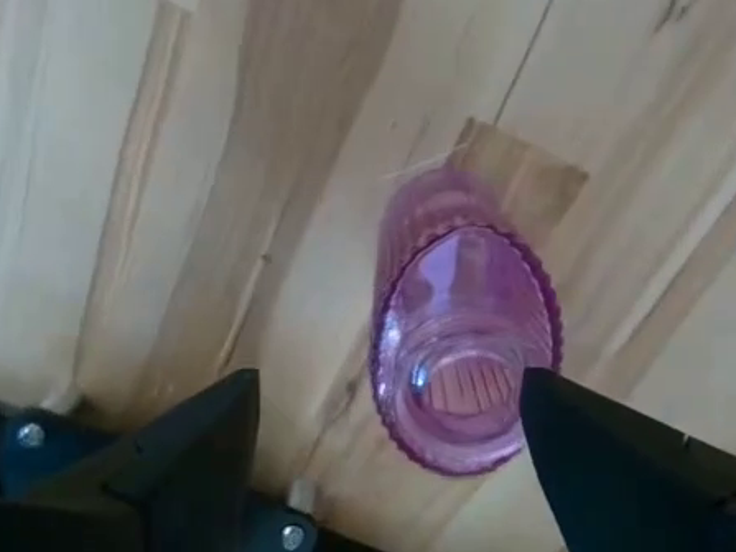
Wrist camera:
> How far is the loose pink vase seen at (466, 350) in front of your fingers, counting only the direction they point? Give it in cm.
1.3 cm
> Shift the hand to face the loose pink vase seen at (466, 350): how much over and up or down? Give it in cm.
1.6 cm right / 0.4 cm up
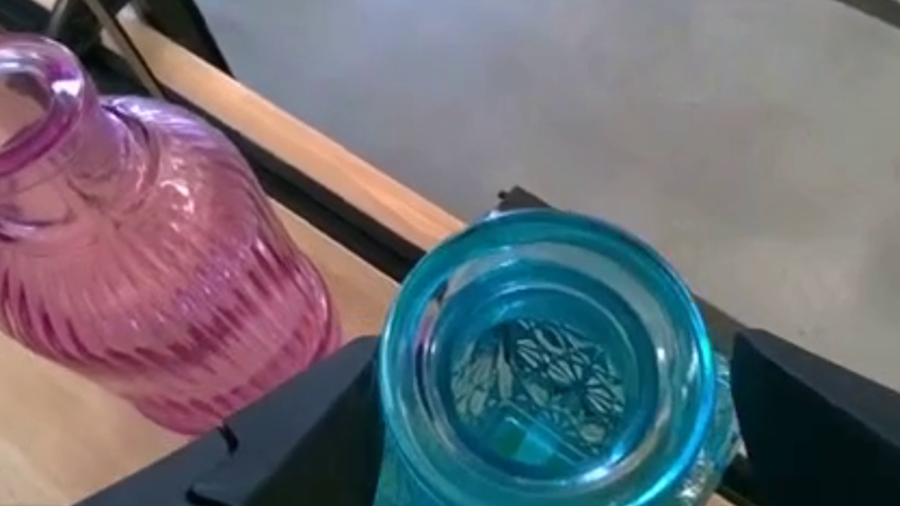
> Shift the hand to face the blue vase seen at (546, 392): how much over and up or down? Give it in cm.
0.3 cm left / 0.5 cm down
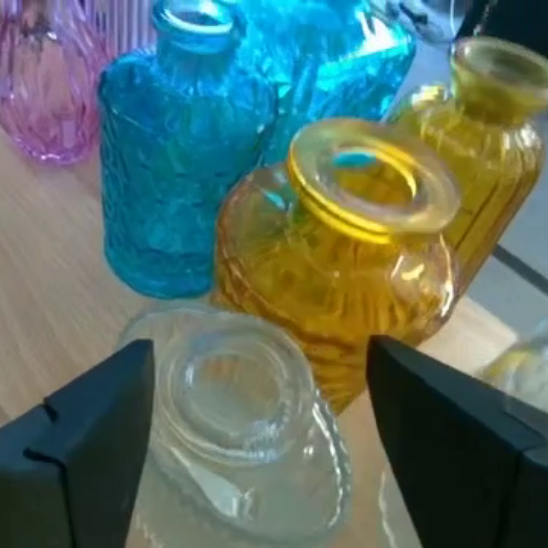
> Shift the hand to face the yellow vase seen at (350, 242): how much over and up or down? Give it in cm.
2.4 cm right / 2.0 cm up
